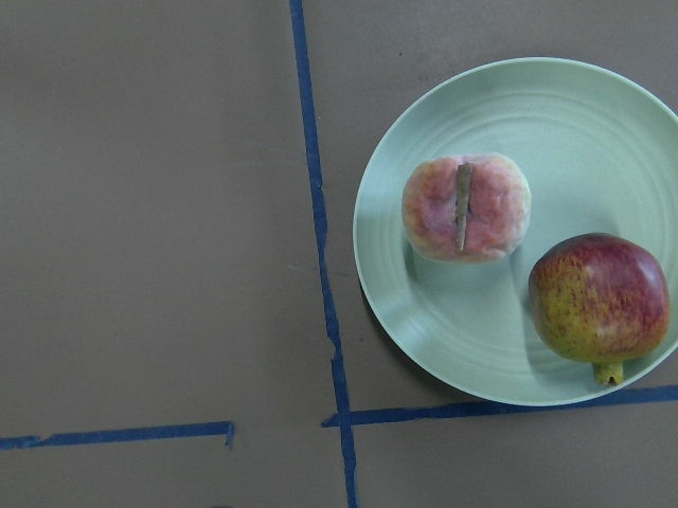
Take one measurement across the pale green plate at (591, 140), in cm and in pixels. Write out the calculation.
Real size ≈ 22.6 cm
Edge pixels: (515, 59), (515, 403)
Apparent size = 403 - 59 = 344 px
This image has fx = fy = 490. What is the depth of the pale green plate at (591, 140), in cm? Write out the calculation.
Distance from the camera = focal length × real size / apparent size = 490 × 22.6 / 344 = 32.2 cm
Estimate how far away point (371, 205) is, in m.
0.348
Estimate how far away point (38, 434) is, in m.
0.425
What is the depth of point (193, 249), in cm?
40.2
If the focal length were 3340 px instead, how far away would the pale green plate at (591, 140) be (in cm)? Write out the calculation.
Distance from the camera = focal length × real size / apparent size = 3340 × 22.6 / 344 = 219.4 cm
